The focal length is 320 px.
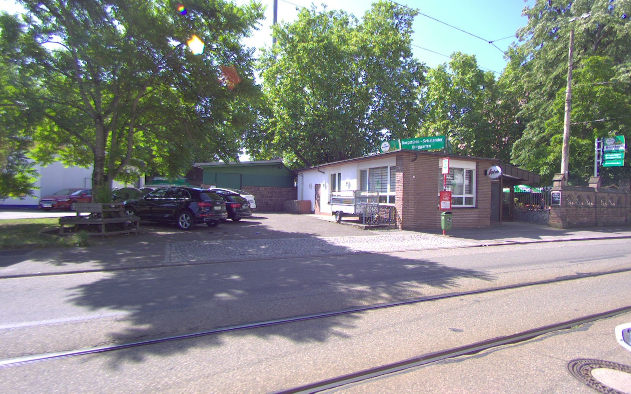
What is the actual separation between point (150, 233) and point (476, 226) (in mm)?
14105

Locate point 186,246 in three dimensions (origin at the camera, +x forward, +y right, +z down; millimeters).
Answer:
(8790, -3562, 1220)

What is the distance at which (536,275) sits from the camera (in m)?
6.55

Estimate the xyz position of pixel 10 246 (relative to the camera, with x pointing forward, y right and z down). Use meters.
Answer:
(7.86, -7.46, 1.09)

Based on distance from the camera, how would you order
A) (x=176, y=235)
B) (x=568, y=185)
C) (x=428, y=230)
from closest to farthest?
(x=176, y=235)
(x=428, y=230)
(x=568, y=185)

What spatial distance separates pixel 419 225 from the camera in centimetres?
1486

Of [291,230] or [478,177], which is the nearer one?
[291,230]

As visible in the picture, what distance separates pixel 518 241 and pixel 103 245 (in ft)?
43.7

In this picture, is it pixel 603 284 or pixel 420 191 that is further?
pixel 420 191

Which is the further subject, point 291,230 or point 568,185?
point 568,185

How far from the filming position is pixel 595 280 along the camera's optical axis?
19.9ft

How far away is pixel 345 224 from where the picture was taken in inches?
568

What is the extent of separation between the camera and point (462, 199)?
16462 mm

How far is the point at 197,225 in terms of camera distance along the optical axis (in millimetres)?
13005

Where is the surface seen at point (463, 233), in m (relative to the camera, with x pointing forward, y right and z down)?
(13.09, 5.90, 1.33)

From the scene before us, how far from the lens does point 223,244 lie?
926 centimetres

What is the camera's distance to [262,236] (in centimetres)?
1076

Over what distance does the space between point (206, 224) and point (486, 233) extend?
11.7 m

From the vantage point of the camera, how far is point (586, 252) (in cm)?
931

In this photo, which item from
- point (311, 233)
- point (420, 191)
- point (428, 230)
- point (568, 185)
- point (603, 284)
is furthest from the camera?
point (568, 185)

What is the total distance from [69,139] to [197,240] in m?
9.19

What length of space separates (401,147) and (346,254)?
716 centimetres

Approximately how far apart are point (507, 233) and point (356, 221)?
20.5ft
